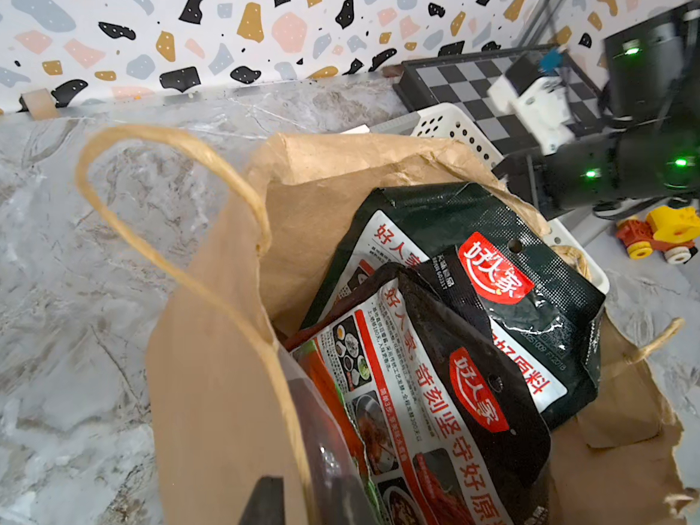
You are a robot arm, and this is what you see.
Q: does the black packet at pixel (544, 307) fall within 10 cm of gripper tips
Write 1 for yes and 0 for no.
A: 0
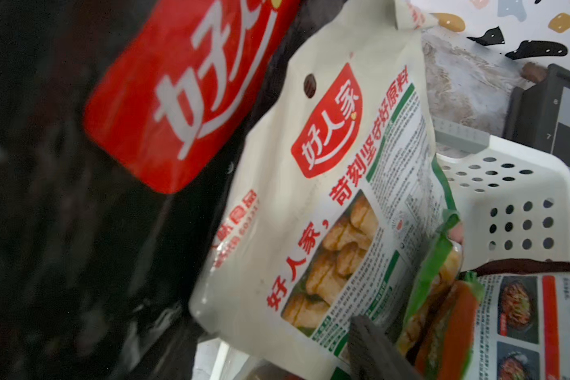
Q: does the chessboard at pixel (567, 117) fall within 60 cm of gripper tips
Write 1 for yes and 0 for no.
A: 1
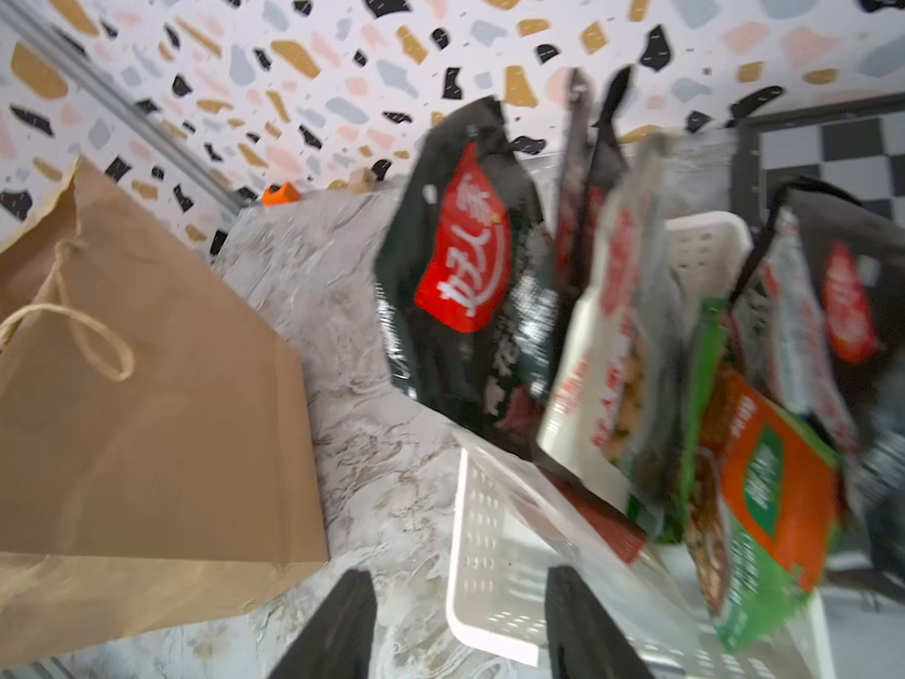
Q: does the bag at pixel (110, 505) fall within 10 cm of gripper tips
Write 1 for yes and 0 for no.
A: 0
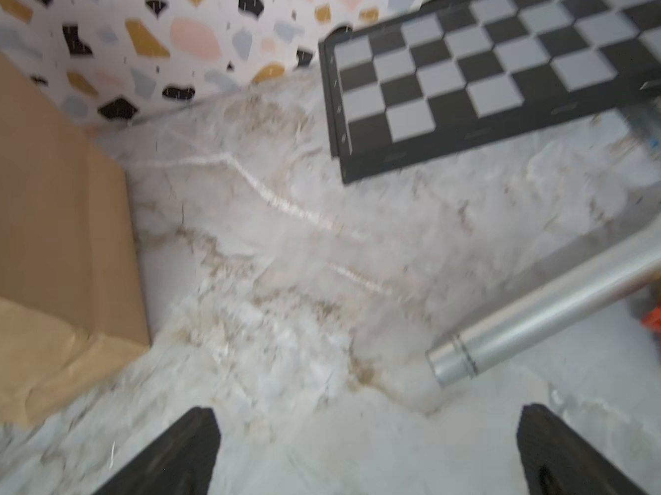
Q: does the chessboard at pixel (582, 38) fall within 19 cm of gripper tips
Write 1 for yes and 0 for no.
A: 0
